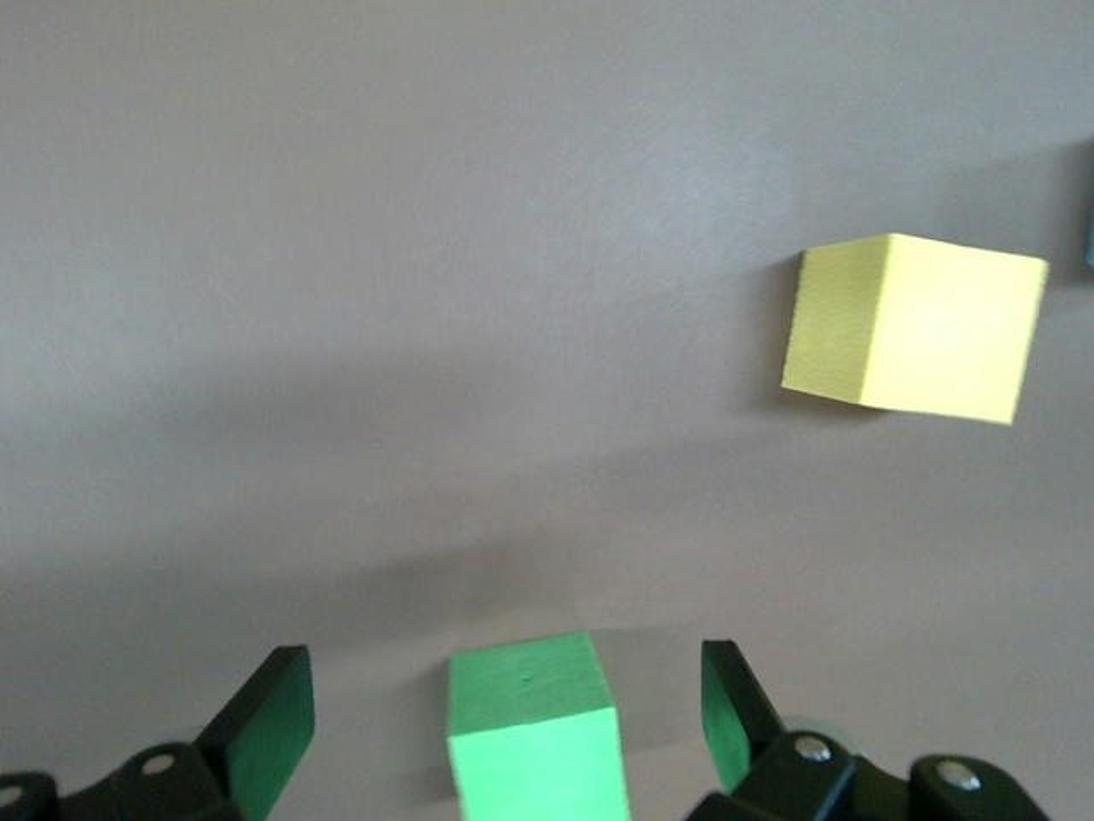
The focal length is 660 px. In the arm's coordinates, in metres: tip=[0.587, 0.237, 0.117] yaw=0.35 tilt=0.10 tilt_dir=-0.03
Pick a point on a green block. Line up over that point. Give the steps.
Green block: pixel (532, 720)
Where the gripper would land: (497, 509)
Gap right in the image ≈ 0.009 m
Gap up in the image ≈ -0.065 m
Image right, in the arm's axes = (cos(yaw), sin(yaw)) = (cos(0.35), sin(0.35)) = (0.939, 0.343)
Image up, in the arm's axes = (-sin(yaw), cos(yaw)) = (-0.343, 0.939)
Move = gap right · image right + gap up · image up = 0.009 · (0.939, 0.343) + (-0.065) · (-0.343, 0.939) = (0.031, -0.058) m
New position = tip + move = (0.587, 0.237) + (0.031, -0.058) = (0.618, 0.179) m
Length of the move = √(0.031² + (-0.058)²) = 0.066 m
Lined up to begin with (within 0.02 m)? 0.066 ≥ 0.02, so no
